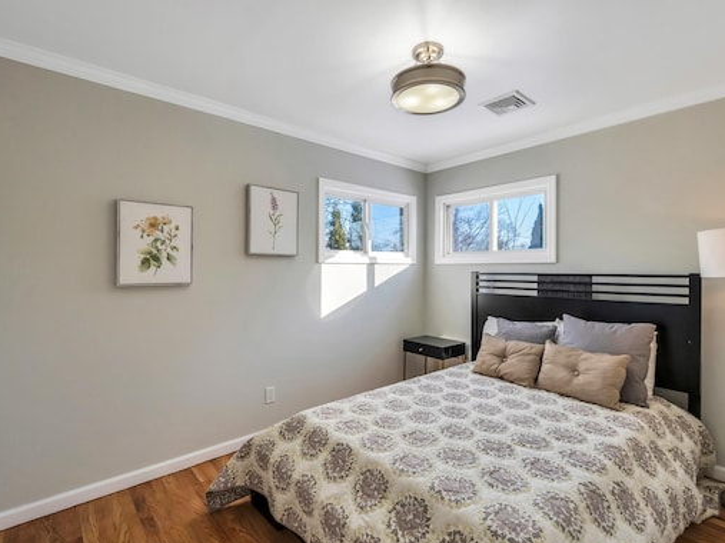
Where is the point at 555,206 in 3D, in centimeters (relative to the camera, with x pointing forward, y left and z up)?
(316, -156, 52)

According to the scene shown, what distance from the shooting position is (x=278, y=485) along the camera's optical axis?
6.24ft

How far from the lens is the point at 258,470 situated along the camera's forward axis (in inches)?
81.7

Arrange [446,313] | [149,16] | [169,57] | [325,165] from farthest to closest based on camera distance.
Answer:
[446,313] → [325,165] → [169,57] → [149,16]

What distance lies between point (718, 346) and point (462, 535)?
7.24ft

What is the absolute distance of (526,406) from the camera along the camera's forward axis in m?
2.21

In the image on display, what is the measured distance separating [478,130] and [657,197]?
4.42ft

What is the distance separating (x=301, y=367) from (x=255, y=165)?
162cm

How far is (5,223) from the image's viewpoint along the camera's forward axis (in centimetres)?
208

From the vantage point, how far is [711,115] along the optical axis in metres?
2.41

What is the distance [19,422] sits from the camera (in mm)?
2139

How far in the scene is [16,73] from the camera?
6.94 ft

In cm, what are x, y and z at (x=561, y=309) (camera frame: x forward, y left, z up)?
(301, -153, -29)

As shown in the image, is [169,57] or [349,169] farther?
[349,169]

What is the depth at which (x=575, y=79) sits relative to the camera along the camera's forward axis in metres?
2.30

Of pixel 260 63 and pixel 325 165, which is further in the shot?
pixel 325 165

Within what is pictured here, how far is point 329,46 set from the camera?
204cm

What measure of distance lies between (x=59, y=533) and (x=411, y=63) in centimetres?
304

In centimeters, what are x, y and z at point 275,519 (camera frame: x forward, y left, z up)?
(193, 42, -119)

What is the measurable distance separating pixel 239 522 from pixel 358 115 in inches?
105

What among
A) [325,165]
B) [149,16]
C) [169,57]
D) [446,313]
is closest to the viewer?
[149,16]

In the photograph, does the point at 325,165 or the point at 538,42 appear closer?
the point at 538,42

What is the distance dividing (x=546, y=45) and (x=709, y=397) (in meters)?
2.34
